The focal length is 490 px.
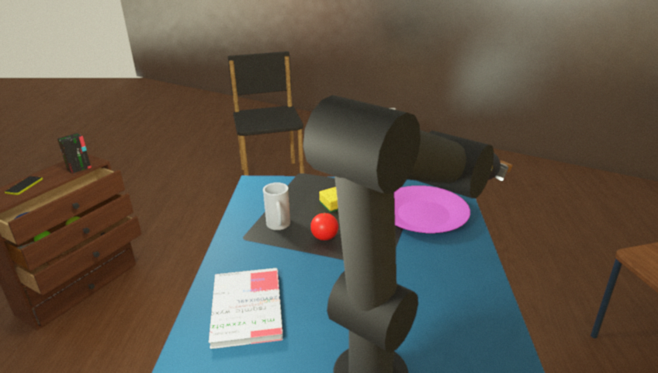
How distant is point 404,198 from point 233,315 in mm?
668

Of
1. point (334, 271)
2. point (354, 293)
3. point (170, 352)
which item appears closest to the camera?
point (354, 293)

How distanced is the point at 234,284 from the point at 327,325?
24.8 centimetres

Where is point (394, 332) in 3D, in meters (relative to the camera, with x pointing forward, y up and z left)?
(0.793, -0.235, -0.106)

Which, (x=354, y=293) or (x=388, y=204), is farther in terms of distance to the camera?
(x=354, y=293)

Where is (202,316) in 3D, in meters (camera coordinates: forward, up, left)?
(1.096, -0.290, 0.281)

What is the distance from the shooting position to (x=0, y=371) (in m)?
2.094

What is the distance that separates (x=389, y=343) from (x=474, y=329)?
13.34 inches

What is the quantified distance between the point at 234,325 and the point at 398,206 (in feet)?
2.103

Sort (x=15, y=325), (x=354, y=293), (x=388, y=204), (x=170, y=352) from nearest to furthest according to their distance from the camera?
(x=388, y=204) < (x=354, y=293) < (x=170, y=352) < (x=15, y=325)

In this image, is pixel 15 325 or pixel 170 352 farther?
pixel 15 325

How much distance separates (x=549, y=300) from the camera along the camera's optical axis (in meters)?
2.409

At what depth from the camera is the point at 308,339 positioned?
103.2 cm

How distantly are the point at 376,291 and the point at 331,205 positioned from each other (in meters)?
0.707

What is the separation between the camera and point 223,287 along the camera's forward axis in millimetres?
1155

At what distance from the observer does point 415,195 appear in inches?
60.01

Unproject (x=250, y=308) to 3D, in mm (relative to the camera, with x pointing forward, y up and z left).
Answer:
(1091, -270, 175)

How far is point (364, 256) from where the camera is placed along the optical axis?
0.719 metres

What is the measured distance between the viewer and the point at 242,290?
45.03 inches

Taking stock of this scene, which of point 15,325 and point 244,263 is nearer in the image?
point 244,263

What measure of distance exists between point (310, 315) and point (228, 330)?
181mm

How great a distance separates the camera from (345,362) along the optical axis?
0.933 meters

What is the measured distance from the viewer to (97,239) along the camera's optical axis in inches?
89.98
